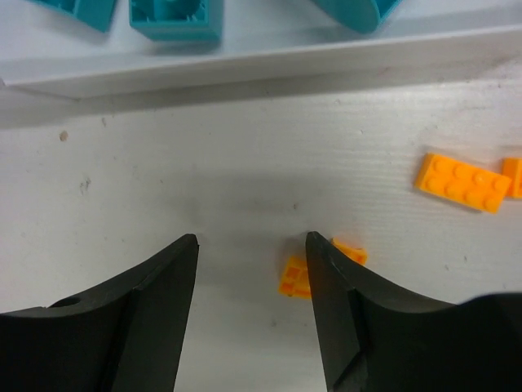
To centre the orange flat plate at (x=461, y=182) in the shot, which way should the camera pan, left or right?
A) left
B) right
B
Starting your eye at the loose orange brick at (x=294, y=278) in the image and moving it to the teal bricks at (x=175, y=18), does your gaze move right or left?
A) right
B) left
B
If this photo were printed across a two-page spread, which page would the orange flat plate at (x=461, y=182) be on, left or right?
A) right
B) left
A
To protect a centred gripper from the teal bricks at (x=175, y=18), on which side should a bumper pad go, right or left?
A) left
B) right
A
